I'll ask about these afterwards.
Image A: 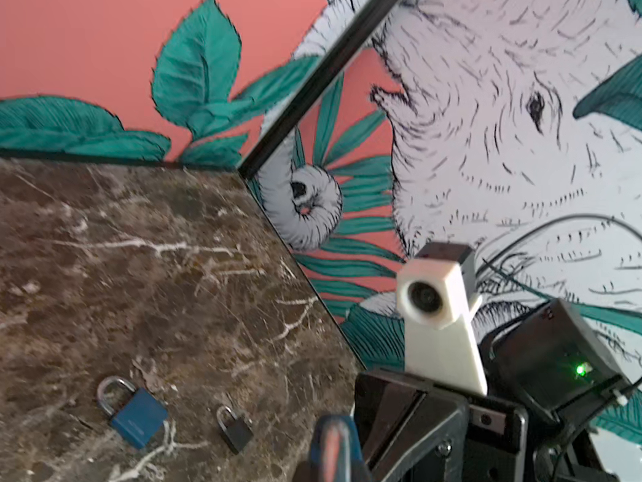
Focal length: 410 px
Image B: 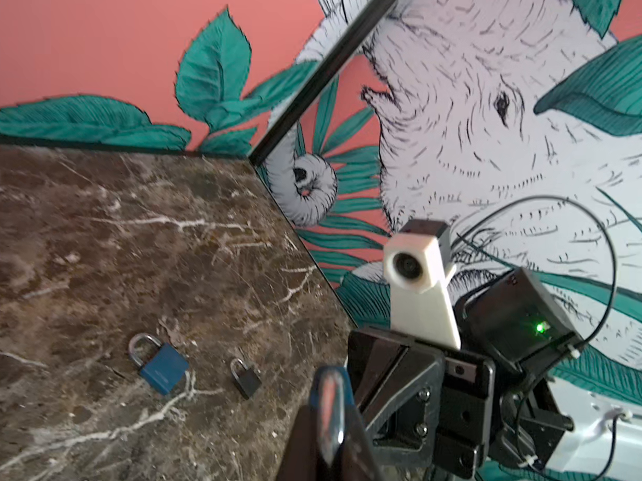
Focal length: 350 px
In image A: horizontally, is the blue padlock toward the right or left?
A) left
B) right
A
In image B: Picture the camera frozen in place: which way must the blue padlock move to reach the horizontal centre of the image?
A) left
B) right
B
